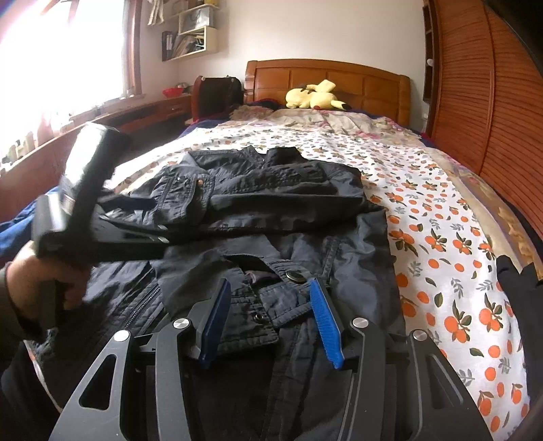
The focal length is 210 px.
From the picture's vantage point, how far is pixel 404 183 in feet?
1.557

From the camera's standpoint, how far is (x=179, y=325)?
0.074m

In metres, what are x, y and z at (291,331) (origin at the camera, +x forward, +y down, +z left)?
(0.157, 0.083, -0.016)

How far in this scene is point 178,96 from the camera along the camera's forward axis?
1513 millimetres

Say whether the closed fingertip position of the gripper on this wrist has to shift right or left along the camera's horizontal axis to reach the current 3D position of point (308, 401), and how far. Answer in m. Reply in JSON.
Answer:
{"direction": "right", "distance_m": 0.025}

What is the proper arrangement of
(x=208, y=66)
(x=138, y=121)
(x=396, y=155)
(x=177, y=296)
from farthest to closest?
(x=208, y=66)
(x=138, y=121)
(x=396, y=155)
(x=177, y=296)

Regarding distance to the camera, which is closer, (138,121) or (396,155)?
(396,155)

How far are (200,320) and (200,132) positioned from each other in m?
1.161

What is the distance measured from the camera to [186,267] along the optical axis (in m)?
0.213

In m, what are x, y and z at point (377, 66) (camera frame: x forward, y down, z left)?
(1.206, -1.429, -0.916)

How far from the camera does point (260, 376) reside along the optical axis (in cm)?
12.5

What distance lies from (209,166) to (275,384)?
504mm

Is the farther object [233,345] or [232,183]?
[232,183]

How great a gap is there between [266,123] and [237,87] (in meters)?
0.791

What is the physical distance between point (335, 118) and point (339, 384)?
1.449m

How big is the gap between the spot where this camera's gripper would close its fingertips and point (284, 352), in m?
0.059

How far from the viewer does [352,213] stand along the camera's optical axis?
0.281 m

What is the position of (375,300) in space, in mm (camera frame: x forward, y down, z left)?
(153, 59, -88)

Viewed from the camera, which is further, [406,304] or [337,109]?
[337,109]

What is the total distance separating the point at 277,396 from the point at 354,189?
0.306 meters

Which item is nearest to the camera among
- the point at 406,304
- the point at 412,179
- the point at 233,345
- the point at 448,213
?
the point at 233,345

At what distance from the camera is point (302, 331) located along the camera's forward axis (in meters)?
0.157

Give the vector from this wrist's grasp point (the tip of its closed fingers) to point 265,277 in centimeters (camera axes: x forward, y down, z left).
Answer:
(7.6, 1.0, 0.7)

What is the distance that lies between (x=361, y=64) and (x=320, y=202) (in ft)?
6.064

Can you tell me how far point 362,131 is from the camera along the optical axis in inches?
43.21

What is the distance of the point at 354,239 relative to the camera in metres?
0.255

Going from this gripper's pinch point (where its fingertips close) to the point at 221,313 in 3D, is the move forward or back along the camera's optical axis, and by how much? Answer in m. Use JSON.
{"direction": "back", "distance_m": 0.030}
